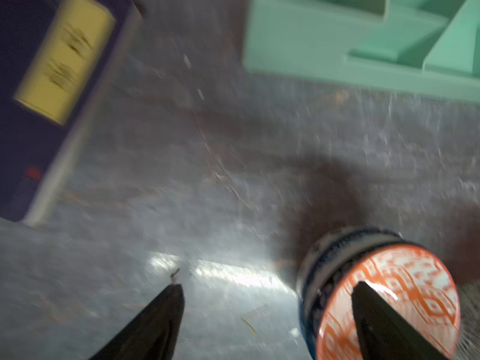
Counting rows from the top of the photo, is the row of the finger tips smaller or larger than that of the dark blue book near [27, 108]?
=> larger
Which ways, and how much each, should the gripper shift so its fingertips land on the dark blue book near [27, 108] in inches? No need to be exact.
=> left by 7 in, up by 2 in, forward by 4 in
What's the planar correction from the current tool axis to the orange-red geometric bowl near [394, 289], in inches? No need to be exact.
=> right by 4 in, down by 2 in
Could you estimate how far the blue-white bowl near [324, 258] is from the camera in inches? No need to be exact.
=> roughly 6 in
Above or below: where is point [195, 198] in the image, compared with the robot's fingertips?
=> above
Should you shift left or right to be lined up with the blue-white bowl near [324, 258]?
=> right
